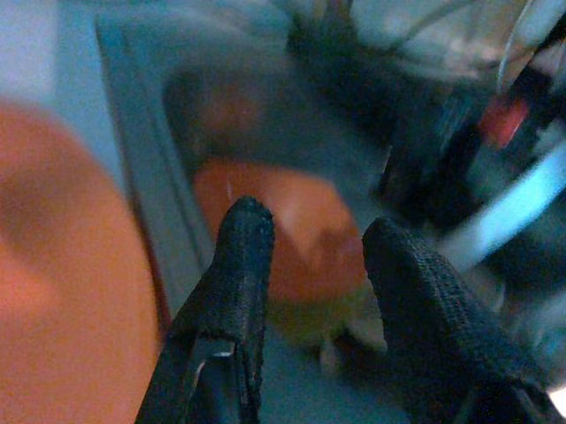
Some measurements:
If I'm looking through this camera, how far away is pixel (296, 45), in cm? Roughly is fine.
~46cm

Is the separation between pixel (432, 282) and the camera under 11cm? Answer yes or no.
yes

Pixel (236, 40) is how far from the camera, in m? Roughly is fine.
~0.42m

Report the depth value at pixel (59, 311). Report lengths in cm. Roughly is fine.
~13cm

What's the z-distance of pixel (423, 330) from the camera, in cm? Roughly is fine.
~7cm

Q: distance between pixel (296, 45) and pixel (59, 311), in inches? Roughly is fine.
~17in

